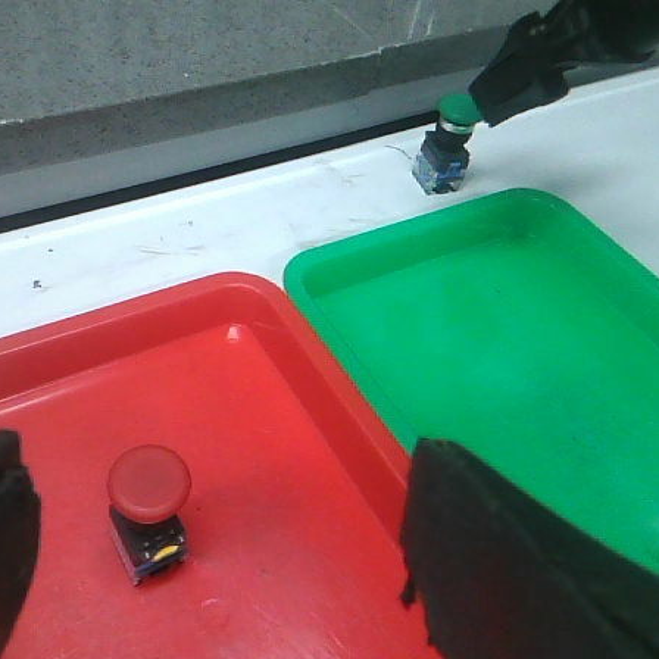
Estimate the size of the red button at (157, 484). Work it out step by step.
Physical size ≈ 3.7 cm
Edges: (108, 484), (190, 484)
Size in the image = 190 - 108 = 82 px
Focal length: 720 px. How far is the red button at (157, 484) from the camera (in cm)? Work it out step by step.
Depth = focal length · physical size / size in the image = 720 · 3.7 / 82 = 32.5 cm
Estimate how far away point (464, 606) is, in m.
0.094
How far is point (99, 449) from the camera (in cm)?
42.1
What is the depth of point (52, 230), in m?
0.547
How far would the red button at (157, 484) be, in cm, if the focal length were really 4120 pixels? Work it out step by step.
Depth = focal length · physical size / size in the image = 4120 · 3.7 / 82 = 185.9 cm
